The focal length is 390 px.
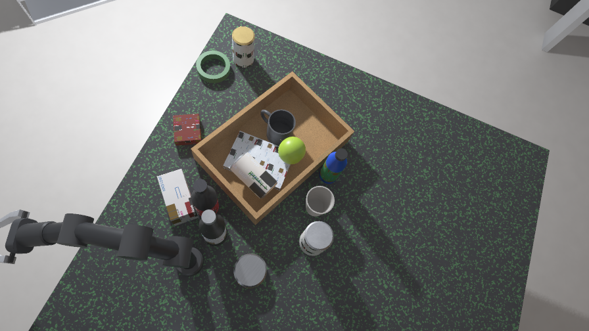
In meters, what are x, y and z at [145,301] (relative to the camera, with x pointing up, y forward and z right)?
(-0.340, 0.980, -0.371)

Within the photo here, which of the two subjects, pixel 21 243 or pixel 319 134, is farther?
pixel 319 134

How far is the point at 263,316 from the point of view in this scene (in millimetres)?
1002

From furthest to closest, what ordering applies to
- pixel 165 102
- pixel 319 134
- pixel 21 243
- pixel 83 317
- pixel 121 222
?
1. pixel 165 102
2. pixel 319 134
3. pixel 121 222
4. pixel 83 317
5. pixel 21 243

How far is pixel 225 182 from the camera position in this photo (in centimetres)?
103.2

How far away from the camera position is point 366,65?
209.2cm

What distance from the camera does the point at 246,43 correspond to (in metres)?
1.132

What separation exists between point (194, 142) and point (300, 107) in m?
0.338

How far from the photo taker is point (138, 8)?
2.039 m

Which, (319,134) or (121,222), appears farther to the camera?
(319,134)

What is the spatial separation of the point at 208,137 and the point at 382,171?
0.518 metres

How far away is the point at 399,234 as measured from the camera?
1.120 metres

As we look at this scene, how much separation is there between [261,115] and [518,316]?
0.912 m

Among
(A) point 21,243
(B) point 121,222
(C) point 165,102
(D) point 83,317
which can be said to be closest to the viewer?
(A) point 21,243

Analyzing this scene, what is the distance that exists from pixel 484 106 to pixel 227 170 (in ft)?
5.191

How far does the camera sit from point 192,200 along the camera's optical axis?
0.935 metres

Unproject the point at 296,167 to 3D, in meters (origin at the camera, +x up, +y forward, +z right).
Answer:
(-0.005, 1.148, 0.005)

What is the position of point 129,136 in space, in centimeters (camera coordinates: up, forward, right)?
(13.4, 179.8, -75.6)

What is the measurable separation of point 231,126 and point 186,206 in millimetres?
259

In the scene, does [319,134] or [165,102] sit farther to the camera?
[165,102]

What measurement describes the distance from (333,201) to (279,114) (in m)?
0.298

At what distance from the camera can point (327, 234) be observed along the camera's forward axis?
0.983 m

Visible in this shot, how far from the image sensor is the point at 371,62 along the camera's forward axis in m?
2.101
